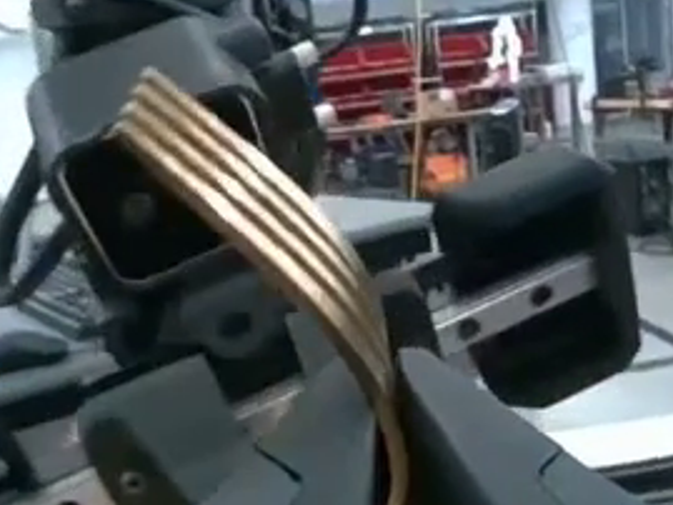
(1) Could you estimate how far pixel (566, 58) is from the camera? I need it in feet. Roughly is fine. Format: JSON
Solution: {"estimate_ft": 17}
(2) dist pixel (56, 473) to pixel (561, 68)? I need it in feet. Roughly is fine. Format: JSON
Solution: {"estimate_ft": 17}
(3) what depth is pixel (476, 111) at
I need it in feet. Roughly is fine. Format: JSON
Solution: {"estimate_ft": 16}
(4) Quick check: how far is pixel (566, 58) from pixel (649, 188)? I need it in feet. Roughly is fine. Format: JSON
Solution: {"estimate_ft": 3}
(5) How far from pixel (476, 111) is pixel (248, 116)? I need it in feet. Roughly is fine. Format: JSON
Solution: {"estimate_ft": 16}
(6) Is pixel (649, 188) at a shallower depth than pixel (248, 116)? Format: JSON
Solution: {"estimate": false}
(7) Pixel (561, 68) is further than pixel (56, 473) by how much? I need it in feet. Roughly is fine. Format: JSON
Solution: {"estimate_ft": 16}
